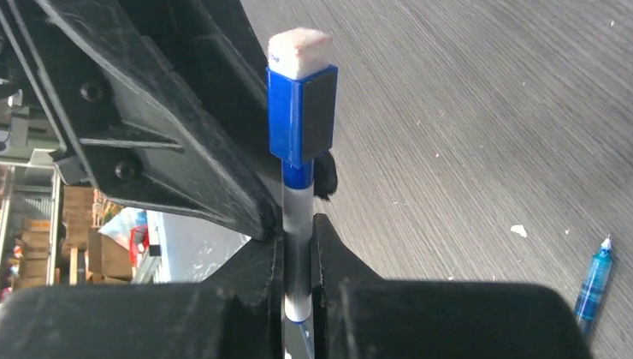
Q: Tell me: point [158, 272] or point [64, 229], which is nearer the camera?
A: point [158, 272]
Q: How far away does point [8, 254] sit from the point where this was shot?
A: 3.26m
Q: What's the depth to point [547, 69]?
A: 0.24m
